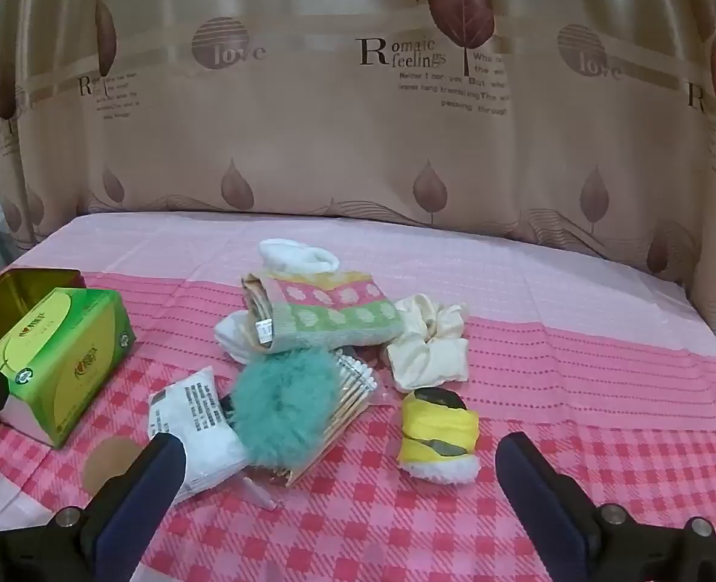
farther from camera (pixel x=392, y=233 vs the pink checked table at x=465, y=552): pixel x=392, y=233
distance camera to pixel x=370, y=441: 235 millimeters
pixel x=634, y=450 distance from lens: 218 millimeters
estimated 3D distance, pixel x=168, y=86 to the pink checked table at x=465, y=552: 669 millimeters
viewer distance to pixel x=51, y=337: 207 millimeters
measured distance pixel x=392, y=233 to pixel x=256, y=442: 390 millimeters
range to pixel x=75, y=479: 175 millimeters
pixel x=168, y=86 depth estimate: 471 millimeters
